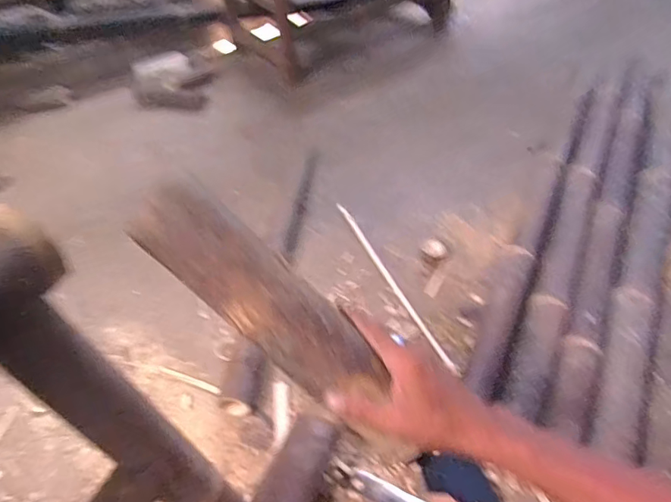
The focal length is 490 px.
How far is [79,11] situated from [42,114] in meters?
0.46

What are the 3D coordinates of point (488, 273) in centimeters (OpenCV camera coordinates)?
(33.6, 5.2, 111.2)

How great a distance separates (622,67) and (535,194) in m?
0.81

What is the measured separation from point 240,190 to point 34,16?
4.046ft

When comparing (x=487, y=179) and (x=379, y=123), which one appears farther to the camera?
(x=379, y=123)

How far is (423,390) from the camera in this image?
422 mm

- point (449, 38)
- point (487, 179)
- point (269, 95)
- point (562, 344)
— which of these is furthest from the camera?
point (449, 38)

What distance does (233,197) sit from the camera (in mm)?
1408

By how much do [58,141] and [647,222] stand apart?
5.989 ft

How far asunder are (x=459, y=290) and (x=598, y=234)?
1.106ft

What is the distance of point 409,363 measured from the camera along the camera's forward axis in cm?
43.1

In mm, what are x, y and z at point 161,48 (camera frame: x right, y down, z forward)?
(-729, -842, 2000)

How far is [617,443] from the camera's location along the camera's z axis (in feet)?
2.57

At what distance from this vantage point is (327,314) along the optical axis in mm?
427

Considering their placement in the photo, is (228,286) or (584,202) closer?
(228,286)

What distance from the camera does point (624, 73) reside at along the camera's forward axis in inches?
66.15

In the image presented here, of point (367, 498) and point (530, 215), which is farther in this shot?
point (530, 215)

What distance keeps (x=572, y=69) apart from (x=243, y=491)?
6.032 feet

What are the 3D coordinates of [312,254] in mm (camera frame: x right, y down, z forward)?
(-60, 11, 1206)

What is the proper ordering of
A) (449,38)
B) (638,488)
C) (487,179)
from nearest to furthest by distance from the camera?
(638,488) → (487,179) → (449,38)

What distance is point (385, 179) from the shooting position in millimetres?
1443

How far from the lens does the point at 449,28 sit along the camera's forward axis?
213.4cm

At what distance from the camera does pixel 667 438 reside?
85.4cm
